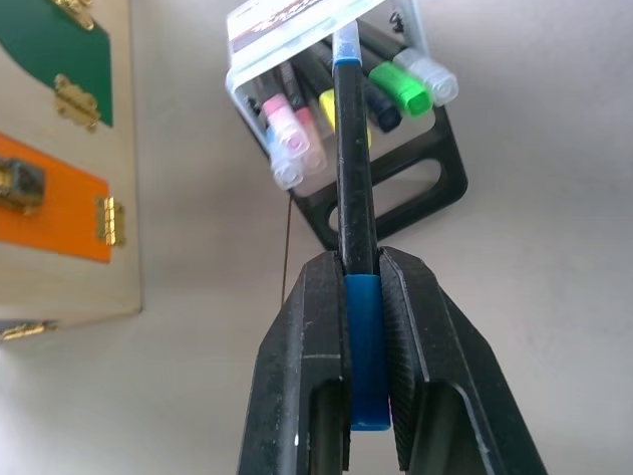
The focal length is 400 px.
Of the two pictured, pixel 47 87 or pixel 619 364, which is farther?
pixel 47 87

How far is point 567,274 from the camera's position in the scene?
0.595ft

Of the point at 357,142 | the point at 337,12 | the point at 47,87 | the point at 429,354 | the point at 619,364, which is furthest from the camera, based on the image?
the point at 47,87

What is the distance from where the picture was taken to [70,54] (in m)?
0.22

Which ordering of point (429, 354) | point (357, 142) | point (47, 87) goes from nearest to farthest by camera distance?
point (429, 354), point (357, 142), point (47, 87)

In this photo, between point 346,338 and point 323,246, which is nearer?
point 346,338

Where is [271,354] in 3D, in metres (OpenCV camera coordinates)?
(-0.007, 0.019, 0.065)

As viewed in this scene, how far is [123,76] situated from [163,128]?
4.7 cm

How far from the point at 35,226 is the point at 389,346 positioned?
17.0cm

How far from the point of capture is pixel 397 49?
14.8 centimetres

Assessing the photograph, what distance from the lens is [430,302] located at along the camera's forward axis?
7.0cm

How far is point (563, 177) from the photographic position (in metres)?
0.19

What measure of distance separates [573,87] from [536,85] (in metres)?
0.02

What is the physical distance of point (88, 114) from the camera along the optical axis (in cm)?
22.4

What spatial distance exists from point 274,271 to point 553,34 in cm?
19.7

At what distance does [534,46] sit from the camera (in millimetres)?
211

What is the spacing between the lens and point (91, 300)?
19.8 cm

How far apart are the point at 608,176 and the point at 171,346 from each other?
0.24m

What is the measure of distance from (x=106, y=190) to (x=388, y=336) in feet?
0.67

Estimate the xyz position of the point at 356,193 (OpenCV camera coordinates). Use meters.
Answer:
(0.010, -0.011, 0.101)

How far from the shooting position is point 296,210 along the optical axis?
0.22 m

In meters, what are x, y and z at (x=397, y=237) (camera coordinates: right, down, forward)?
(0.042, 0.000, 0.204)

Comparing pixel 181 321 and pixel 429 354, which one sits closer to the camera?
pixel 429 354
